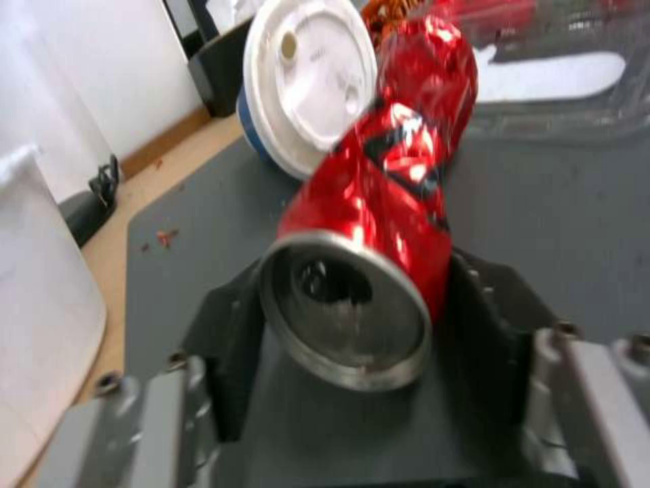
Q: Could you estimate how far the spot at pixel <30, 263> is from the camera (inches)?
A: about 5.8 in
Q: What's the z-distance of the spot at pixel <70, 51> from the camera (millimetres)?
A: about 441 mm
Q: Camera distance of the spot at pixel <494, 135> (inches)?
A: about 6.8 in
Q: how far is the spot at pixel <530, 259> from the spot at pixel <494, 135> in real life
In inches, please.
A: about 3.0 in
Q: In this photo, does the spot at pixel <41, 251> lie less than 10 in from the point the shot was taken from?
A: yes
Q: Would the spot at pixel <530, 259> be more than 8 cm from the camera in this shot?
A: yes
